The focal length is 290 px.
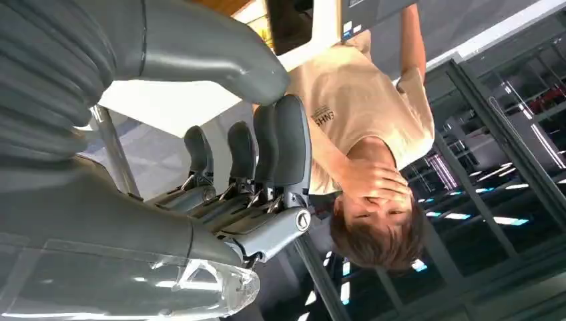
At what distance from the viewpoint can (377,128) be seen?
0.732 meters

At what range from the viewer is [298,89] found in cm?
78.6

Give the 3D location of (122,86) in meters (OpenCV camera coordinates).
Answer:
(-0.243, -0.114, 0.432)

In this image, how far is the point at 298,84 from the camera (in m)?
0.786

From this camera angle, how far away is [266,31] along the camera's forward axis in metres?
0.454

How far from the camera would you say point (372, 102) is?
75.2 cm

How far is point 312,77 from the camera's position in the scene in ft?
2.553

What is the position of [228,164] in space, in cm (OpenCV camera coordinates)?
(-21.5, 0.6, 112.5)

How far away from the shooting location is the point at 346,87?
0.763m

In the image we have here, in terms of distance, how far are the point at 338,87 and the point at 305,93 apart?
0.293 ft

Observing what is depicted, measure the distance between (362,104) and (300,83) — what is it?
175mm

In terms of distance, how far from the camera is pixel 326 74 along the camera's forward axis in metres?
0.779

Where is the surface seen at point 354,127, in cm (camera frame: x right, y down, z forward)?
(17.9, -8.9, 73.2)

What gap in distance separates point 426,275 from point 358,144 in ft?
8.165

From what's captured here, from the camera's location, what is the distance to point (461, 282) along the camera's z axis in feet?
8.424
